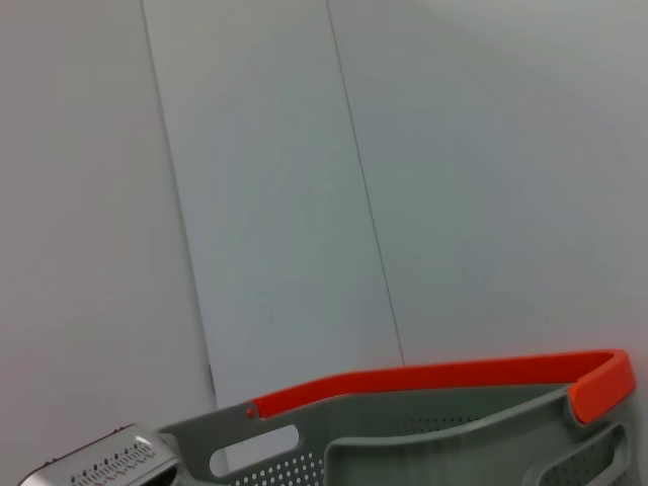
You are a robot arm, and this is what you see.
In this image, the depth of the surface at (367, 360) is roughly 72 cm.
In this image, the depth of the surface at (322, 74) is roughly 72 cm.
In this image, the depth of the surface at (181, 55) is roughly 94 cm.
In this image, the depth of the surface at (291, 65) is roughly 76 cm.
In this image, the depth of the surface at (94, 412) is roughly 85 cm.
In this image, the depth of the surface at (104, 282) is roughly 89 cm.
